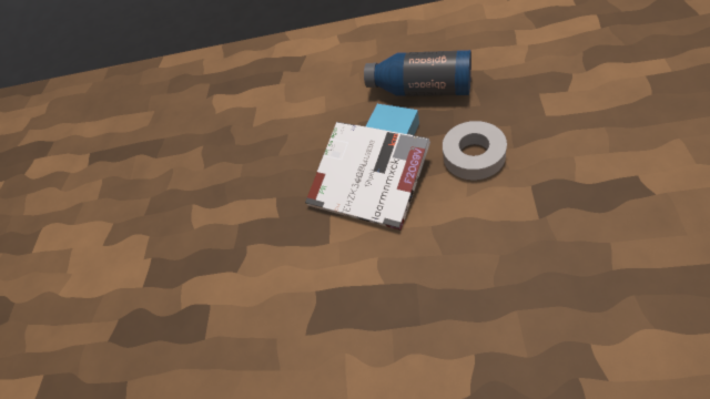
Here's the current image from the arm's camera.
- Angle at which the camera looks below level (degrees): 54 degrees
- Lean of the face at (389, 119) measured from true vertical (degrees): 90 degrees
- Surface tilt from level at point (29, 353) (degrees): 0 degrees
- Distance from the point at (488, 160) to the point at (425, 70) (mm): 135mm
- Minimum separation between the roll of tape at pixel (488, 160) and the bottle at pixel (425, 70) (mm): 46mm
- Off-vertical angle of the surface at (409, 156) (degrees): 76 degrees
